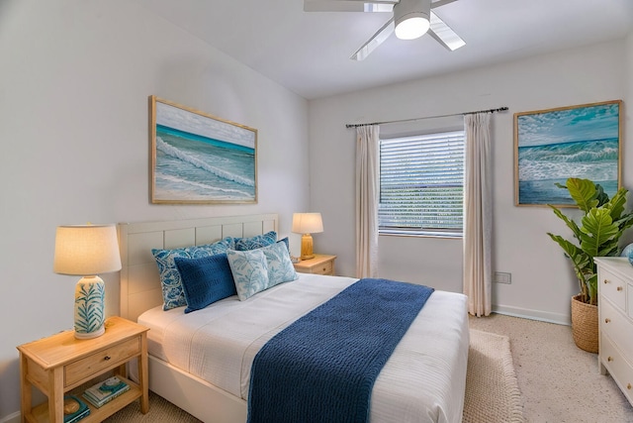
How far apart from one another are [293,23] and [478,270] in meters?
3.03

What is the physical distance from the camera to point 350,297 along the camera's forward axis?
225 centimetres

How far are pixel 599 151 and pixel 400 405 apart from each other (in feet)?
10.4

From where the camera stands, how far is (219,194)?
114 inches

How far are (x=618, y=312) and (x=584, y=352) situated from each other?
0.83 m

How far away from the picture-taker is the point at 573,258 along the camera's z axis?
268cm

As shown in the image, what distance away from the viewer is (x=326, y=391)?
1.28 meters

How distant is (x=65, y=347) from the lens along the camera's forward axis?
159 centimetres

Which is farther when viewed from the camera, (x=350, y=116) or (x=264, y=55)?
(x=350, y=116)

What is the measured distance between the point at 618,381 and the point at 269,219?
3.08 m

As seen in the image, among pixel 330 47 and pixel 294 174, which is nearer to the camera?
pixel 330 47

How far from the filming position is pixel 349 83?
376 centimetres

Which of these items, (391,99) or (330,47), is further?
(391,99)

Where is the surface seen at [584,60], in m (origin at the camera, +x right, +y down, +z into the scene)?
(2.56, -1.44, 2.90)

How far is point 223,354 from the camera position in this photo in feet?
5.32

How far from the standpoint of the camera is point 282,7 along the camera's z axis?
229 centimetres

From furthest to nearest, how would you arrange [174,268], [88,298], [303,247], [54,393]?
[303,247], [174,268], [88,298], [54,393]

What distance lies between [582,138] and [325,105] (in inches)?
113

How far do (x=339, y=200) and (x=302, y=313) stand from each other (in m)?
2.40

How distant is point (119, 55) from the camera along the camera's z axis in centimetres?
214

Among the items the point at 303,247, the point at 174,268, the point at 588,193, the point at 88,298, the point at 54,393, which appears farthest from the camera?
the point at 303,247

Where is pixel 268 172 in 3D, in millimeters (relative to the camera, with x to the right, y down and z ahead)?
(-564, -453, 3572)

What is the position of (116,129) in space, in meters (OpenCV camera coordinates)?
(-1.41, -0.58, 2.13)
